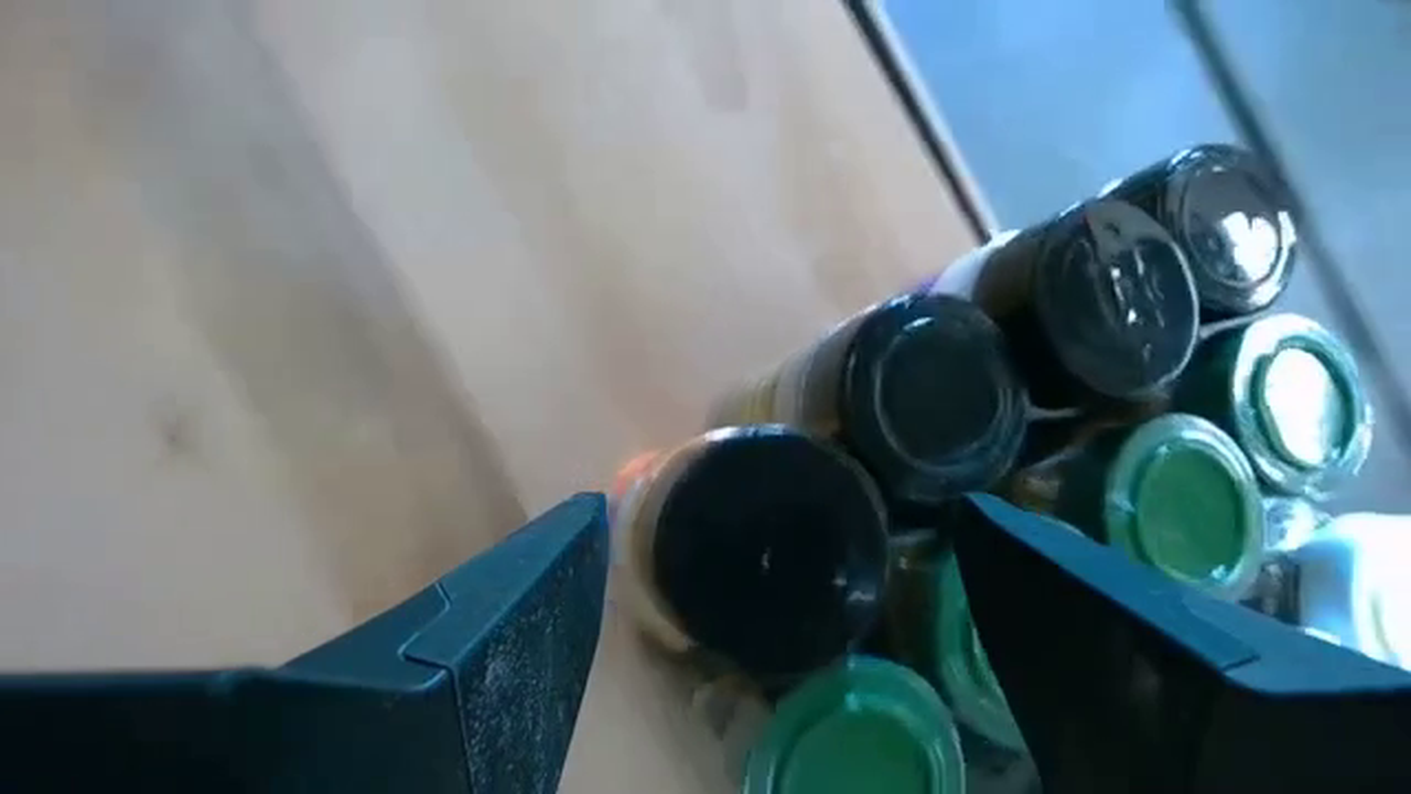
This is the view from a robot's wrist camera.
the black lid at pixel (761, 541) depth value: 0.124m
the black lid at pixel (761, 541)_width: 0.042m
